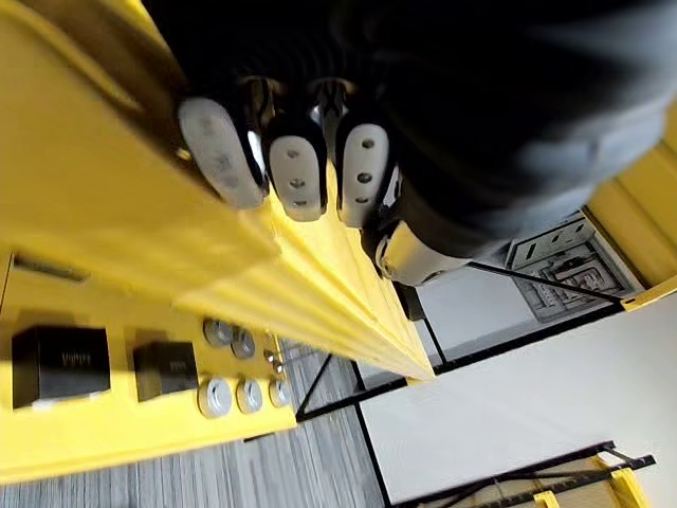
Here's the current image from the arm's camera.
Operator: The spot at pixel x=105, y=265 — depth?
Robot: 4.4 inches.
Operator: How far back from the lens is the spot at pixel x=387, y=161?
Robot: I'd estimate 3.2 inches.
Operator: the depth at the spot at pixel x=182, y=149?
Robot: The depth is 3.4 inches.
Operator: For my depth test, please say which of the spot at pixel x=642, y=397 and the spot at pixel x=362, y=312 is the farther object.
Robot: The spot at pixel x=642, y=397 is the more distant one.
Operator: Work out how far the spot at pixel x=329, y=138 is from the camera's viewpoint.
Robot: Estimated at 4.0 inches.
Operator: What's the distance to the spot at pixel x=555, y=376 from the camera position?
Robot: Looks like 77.6 inches.
Operator: Say how far the spot at pixel x=362, y=312 is from the spot at pixel x=642, y=397.
Robot: Straight line: 95.5 inches.
Operator: distance the spot at pixel x=182, y=149 and the spot at pixel x=329, y=138
Robot: About 1.7 inches apart.
